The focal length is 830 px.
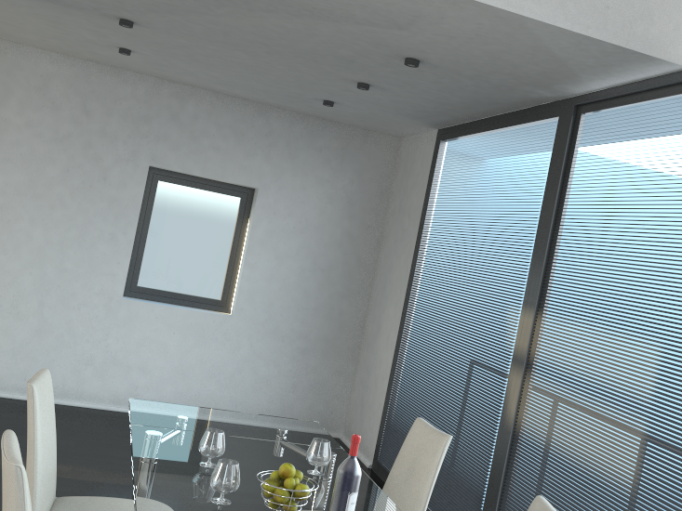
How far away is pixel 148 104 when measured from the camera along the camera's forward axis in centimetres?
673

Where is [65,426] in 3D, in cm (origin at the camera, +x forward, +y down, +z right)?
(604, 123, -196)

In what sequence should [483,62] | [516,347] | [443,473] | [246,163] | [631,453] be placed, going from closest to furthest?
[631,453] → [483,62] → [516,347] → [443,473] → [246,163]

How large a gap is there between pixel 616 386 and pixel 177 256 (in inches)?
171

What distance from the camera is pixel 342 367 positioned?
727 cm

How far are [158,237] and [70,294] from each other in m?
0.84

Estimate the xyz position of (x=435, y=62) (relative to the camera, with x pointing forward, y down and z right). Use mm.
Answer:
(4364, -1029, 506)

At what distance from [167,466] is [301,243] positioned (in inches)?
166

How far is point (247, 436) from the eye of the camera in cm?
367

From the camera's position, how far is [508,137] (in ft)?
17.1

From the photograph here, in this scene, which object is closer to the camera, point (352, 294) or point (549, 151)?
point (549, 151)

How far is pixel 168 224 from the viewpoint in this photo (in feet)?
23.1

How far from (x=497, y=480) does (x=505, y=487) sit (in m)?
0.10

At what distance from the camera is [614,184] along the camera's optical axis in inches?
157

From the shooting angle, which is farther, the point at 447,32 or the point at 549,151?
the point at 549,151

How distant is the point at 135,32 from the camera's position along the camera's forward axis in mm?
5193

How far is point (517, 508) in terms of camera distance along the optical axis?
167 inches

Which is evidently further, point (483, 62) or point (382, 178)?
point (382, 178)

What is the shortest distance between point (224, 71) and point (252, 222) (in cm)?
154

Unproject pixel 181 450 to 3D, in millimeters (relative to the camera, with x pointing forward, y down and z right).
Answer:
(3255, 757, -616)

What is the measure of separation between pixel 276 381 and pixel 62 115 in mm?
2768

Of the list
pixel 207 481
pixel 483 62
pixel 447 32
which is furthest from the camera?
pixel 483 62

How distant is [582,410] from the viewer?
12.8ft
